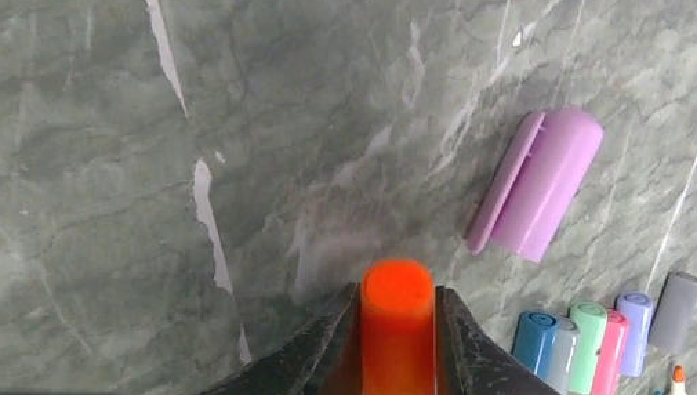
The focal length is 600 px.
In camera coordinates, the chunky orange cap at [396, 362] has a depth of 0.130m.
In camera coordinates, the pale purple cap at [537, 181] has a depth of 0.144m.
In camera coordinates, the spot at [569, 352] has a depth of 0.184m.
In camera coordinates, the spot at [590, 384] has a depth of 0.194m.
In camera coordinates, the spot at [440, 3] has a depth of 0.138m.
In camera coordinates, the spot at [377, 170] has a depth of 0.144m.
